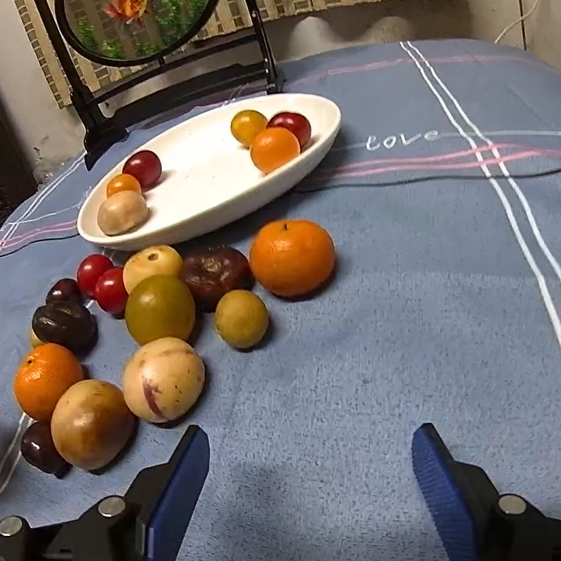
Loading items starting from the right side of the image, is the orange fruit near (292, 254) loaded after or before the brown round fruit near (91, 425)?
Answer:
before
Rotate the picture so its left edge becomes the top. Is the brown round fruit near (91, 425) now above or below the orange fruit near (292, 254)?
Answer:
above
